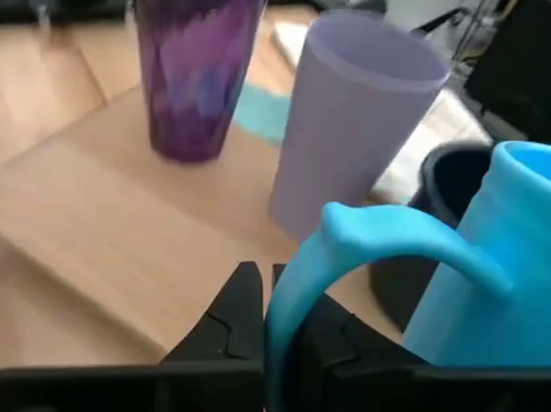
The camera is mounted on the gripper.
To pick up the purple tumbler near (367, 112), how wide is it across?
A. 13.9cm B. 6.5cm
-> B. 6.5cm
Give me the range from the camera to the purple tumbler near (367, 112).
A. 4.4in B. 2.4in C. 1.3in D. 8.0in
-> D. 8.0in
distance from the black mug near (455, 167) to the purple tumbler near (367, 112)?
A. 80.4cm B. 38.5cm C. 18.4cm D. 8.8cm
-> D. 8.8cm
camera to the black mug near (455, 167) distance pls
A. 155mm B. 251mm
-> B. 251mm
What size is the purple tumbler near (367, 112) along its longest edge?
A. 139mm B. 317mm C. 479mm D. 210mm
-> A. 139mm
